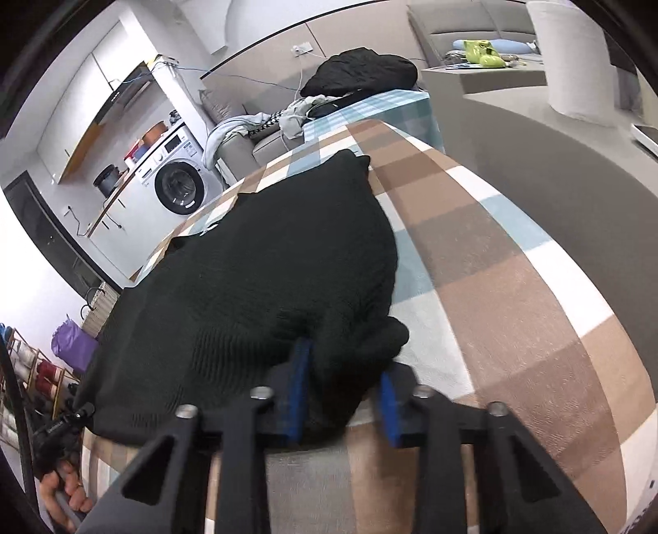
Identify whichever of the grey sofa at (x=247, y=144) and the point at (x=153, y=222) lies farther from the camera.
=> the point at (x=153, y=222)
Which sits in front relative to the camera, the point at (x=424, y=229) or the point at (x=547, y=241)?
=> the point at (x=547, y=241)
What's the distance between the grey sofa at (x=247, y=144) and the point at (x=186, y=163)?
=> 22.2 inches
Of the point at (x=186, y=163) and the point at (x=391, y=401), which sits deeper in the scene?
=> the point at (x=186, y=163)
